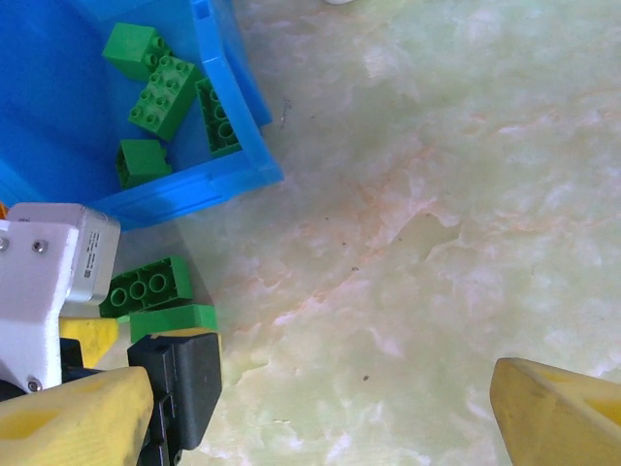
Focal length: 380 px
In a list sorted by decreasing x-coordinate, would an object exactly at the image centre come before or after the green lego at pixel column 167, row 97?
Before
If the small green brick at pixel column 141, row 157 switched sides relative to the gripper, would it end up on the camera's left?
No
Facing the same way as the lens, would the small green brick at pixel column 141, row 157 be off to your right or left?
Left
